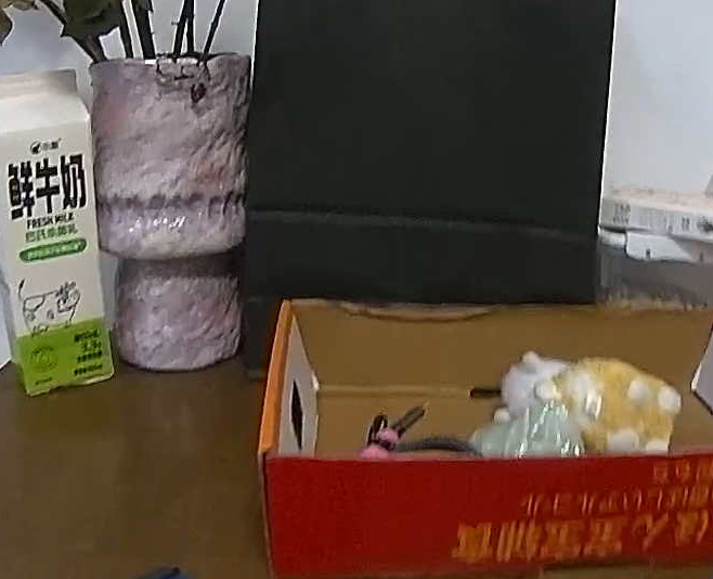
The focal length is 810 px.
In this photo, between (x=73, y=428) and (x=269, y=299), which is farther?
(x=269, y=299)

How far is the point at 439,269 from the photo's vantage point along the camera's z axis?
1.899ft

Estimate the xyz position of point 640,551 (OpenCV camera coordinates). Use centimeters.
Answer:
(14.0, 12.9, 36.7)

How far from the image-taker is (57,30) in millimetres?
667

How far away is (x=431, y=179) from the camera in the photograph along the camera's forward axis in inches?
22.26

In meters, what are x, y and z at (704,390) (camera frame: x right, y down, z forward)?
(0.262, 0.074, 0.566)

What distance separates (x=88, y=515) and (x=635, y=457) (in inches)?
11.50

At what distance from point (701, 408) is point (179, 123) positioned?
43.5 cm

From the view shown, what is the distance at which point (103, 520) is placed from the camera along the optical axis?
1.372ft

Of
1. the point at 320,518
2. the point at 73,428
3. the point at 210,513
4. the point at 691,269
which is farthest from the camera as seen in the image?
the point at 691,269

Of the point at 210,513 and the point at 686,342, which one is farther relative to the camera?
the point at 686,342

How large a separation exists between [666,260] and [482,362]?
0.157 meters

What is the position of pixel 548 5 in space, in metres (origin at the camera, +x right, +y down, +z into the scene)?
(0.127, -0.197, 0.520)

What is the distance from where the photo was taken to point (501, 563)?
0.365 metres

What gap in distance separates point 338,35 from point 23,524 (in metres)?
0.376

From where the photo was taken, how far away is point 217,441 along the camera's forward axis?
511 mm

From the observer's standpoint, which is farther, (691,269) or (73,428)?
(691,269)

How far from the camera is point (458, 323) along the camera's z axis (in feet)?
1.849

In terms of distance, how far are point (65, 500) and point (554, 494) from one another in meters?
0.276

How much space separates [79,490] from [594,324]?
1.208 ft

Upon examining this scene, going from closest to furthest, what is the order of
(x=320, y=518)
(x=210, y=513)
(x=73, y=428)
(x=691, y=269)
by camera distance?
(x=320, y=518)
(x=210, y=513)
(x=73, y=428)
(x=691, y=269)

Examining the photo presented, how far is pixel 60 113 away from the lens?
0.548m

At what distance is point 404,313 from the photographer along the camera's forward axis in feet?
1.844
